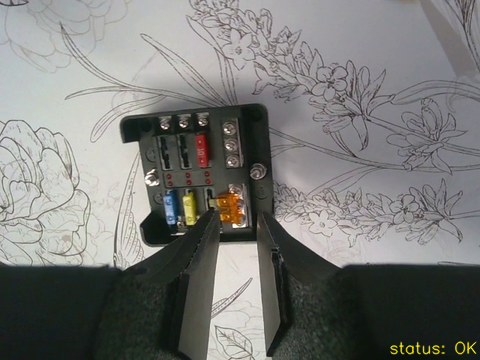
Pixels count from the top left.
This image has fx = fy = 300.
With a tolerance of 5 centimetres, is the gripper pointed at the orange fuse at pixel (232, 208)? yes
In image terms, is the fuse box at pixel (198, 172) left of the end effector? yes
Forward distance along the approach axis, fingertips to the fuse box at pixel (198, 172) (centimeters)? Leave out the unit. 4.1
